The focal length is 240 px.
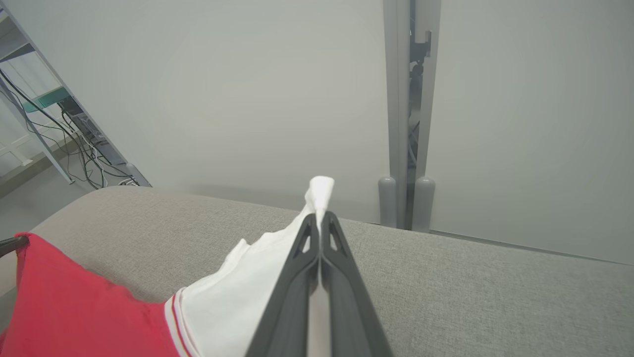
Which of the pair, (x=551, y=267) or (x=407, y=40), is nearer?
(x=551, y=267)

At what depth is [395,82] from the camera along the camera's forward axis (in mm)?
390

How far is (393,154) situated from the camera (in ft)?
1.534

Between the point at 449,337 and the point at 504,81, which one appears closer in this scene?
the point at 449,337

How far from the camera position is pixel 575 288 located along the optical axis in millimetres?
189

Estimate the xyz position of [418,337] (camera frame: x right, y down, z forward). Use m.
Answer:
(0.077, 0.105, 0.182)

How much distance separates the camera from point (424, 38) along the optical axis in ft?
1.123

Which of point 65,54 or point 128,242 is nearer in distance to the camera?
point 128,242

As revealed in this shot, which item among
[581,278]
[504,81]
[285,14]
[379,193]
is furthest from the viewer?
[379,193]

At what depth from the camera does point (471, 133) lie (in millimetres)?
396

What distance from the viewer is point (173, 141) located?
27.77 inches

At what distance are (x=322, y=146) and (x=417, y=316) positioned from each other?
0.402m

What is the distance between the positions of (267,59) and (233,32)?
0.078 meters

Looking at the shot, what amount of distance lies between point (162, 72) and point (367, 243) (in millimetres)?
622

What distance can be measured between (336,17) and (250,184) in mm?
478

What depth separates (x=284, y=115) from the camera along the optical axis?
514 mm

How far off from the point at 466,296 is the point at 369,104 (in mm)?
343

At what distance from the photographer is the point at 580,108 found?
0.311m

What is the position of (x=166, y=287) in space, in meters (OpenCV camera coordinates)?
(-0.167, 0.098, 0.268)

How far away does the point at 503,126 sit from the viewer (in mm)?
368

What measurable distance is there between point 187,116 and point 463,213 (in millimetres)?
702

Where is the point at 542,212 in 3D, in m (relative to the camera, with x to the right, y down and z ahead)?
(0.412, 0.025, 0.428)

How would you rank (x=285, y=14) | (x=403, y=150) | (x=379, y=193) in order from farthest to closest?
(x=379, y=193) > (x=403, y=150) > (x=285, y=14)
